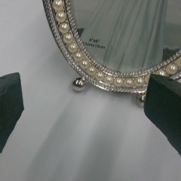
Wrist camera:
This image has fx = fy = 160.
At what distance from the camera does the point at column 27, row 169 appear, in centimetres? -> Approx. 10.9 cm.
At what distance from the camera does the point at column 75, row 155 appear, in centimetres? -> Approx. 11.9 cm.
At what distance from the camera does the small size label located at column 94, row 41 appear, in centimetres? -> Approx. 12.6 cm.
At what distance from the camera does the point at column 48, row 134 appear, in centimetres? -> Approx. 12.4 cm.
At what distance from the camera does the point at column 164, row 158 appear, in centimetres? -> Approx. 12.6 cm.
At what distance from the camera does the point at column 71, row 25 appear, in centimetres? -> Approx. 11.7 cm.
